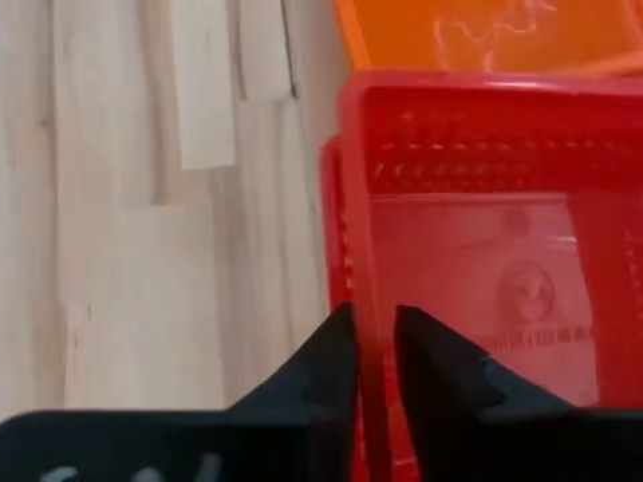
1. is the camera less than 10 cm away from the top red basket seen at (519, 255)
no
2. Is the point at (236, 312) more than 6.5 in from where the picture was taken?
yes
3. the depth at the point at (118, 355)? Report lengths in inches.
Estimated at 12.3 in.
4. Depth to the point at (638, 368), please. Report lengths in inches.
Close to 6.9 in.
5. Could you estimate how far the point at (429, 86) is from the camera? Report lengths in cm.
About 10.5 cm from the camera.
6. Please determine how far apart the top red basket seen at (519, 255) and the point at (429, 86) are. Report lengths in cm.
About 10.1 cm.
